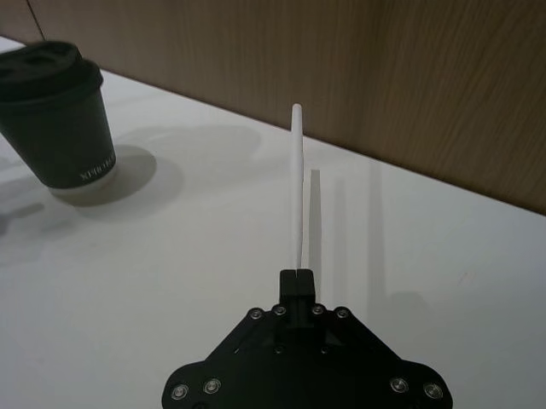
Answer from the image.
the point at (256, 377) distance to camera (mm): 104
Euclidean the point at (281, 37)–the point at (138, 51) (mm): 229
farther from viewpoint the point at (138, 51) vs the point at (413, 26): point at (138, 51)
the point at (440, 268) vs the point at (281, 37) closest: point at (440, 268)
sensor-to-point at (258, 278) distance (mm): 228
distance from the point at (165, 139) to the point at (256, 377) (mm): 264
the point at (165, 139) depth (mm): 320
